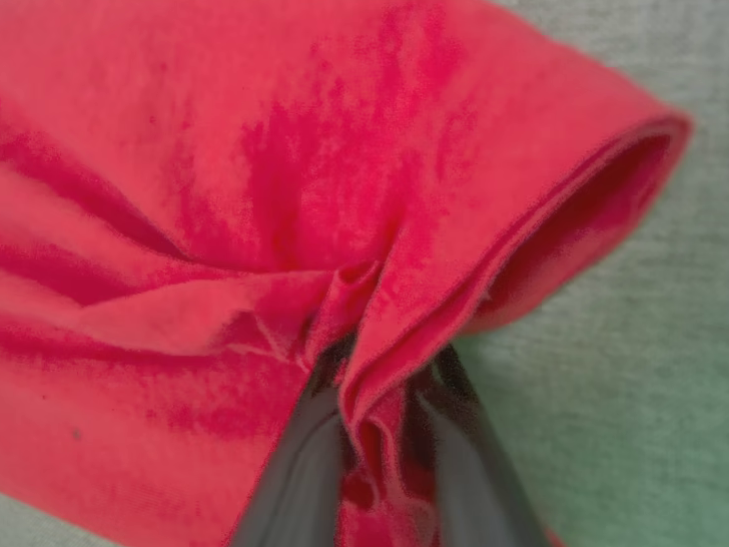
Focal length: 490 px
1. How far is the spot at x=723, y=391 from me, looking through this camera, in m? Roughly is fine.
Roughly 0.07 meters.
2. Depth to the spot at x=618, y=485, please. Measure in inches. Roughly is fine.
The camera is 3 inches from the spot at x=618, y=485.
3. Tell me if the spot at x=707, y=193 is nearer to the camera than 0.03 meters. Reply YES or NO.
NO.
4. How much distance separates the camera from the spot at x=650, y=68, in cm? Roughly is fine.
Roughly 7 centimeters from the viewpoint.
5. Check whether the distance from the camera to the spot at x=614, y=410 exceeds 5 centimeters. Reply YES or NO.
YES.
